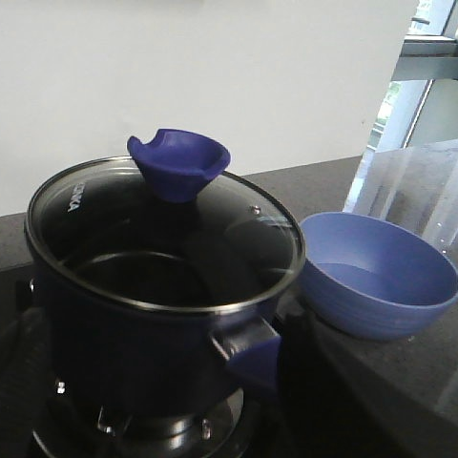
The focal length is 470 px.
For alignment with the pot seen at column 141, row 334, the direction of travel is left.
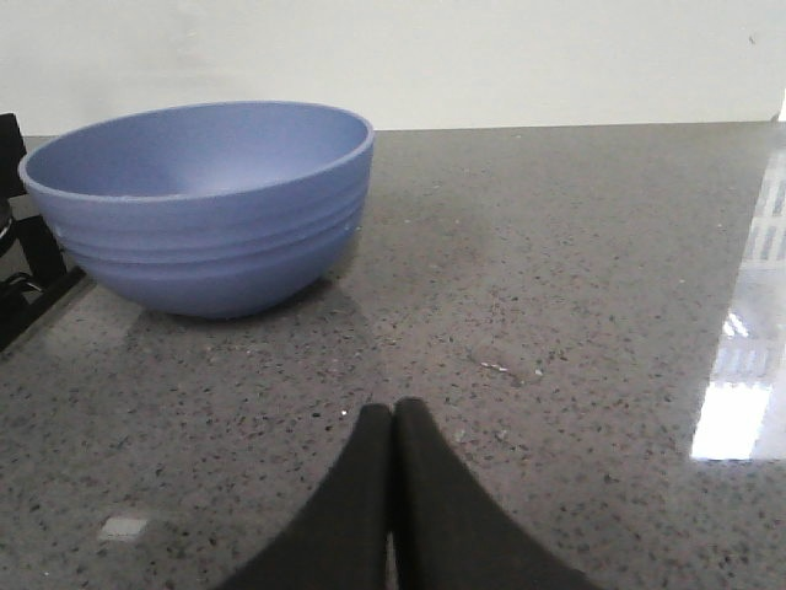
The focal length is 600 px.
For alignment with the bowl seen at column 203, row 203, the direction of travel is left.
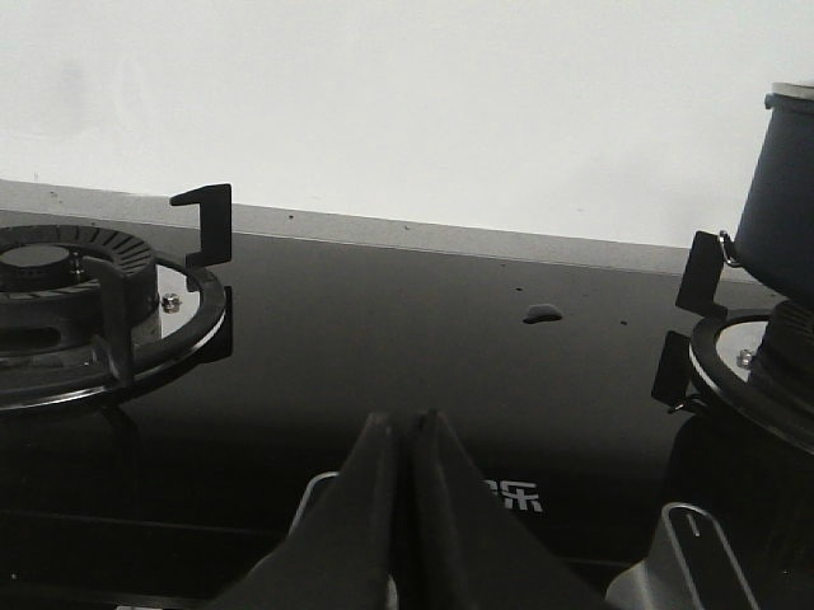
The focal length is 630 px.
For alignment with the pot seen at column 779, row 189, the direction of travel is right.
